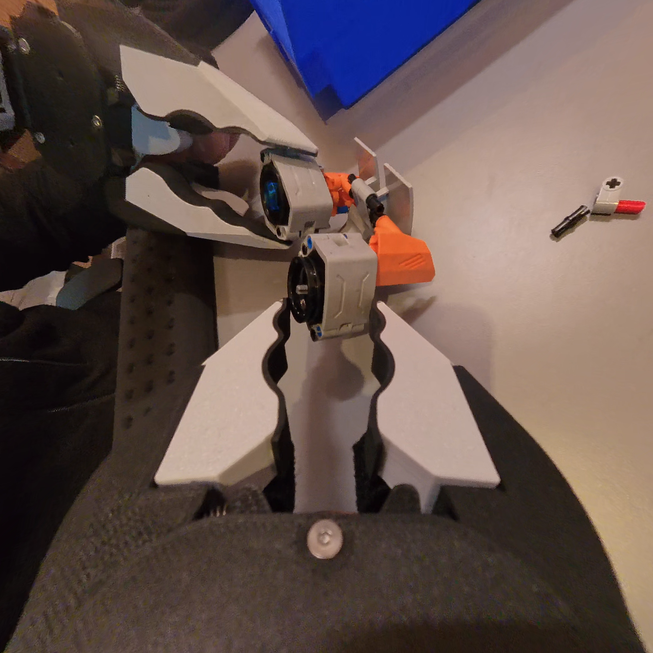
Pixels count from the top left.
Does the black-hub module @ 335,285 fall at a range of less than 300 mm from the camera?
yes
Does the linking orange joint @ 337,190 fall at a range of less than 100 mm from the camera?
no
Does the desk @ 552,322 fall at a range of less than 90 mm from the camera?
no
